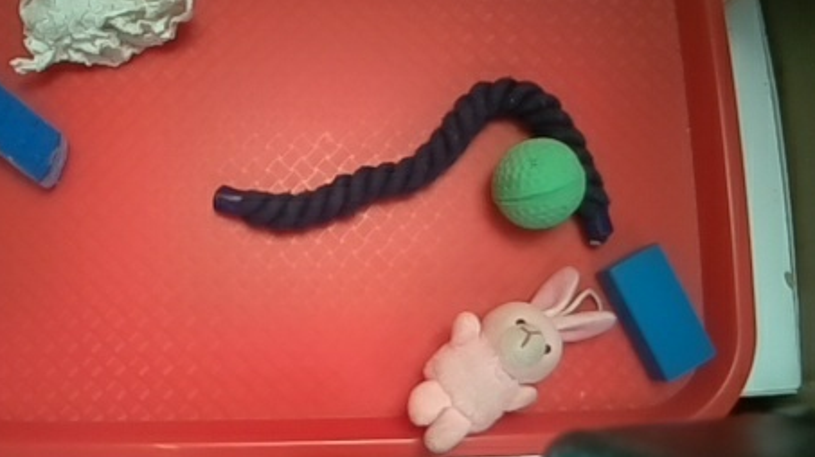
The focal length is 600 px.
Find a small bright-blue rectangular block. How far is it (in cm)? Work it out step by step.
Location: (657, 310)
Endpoints: (626, 256), (689, 373)
Size in pixels = sqrt((689 - 626)**2 + (373 - 256)**2) = 133 px
Actual size ~ 6.5 cm
Distance from the camera = focal length * actual size / size in pixels = 600 * 6.5 / 133 = 29.3 cm
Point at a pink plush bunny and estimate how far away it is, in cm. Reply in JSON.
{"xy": [504, 358], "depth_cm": 26.0}
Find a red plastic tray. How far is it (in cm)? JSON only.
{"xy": [315, 411], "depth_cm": 28.7}
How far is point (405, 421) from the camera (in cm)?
28.5
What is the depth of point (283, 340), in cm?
28.8
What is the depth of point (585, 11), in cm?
30.1
